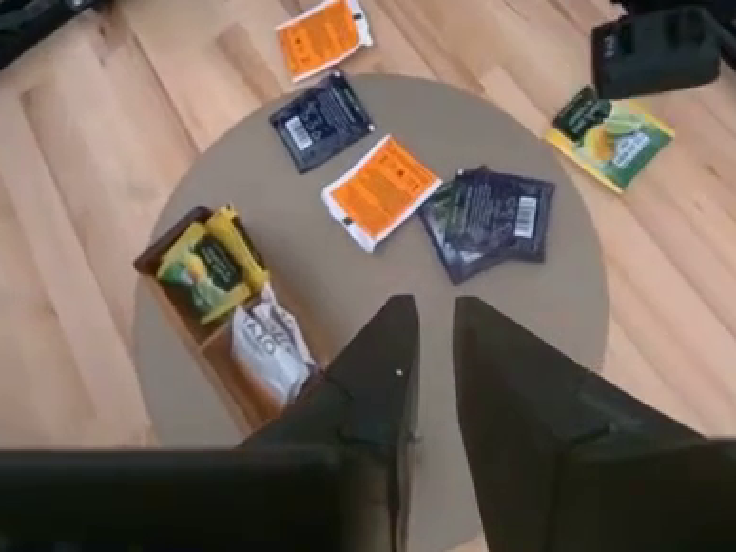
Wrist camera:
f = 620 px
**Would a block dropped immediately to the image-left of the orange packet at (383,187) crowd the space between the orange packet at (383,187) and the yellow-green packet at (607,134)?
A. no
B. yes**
A. no

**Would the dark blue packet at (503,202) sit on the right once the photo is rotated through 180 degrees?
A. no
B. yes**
A. no

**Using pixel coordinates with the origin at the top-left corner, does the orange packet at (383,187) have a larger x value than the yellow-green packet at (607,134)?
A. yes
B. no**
B. no

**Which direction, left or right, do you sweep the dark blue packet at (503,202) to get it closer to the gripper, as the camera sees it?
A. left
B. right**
A. left

